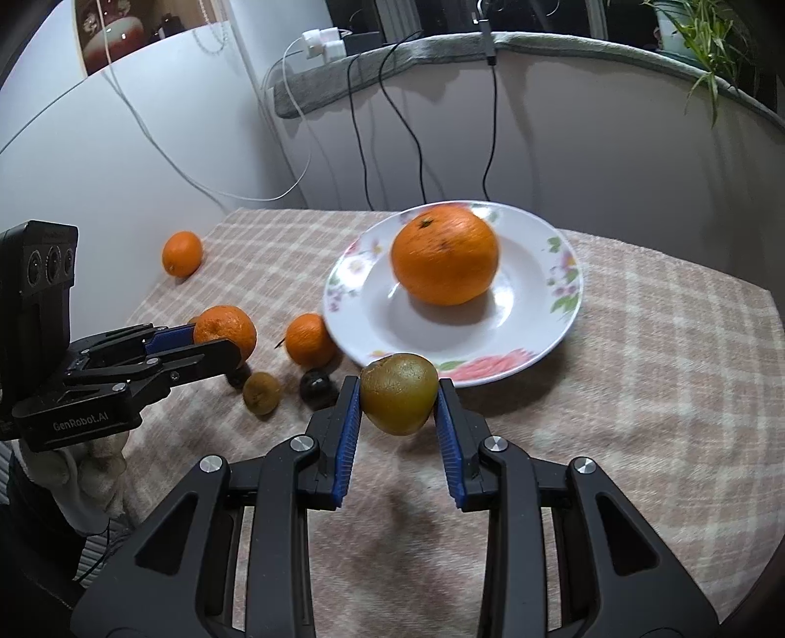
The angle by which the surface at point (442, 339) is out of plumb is 84°.
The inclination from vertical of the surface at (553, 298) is 54°.
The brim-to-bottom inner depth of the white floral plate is 2.9cm.
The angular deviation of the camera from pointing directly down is 43°.
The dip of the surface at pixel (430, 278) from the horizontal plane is 72°.
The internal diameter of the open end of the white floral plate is 16.5cm.
